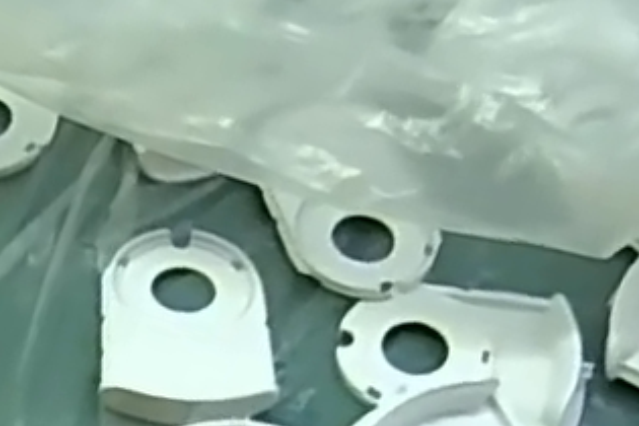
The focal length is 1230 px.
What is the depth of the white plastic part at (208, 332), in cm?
43.0
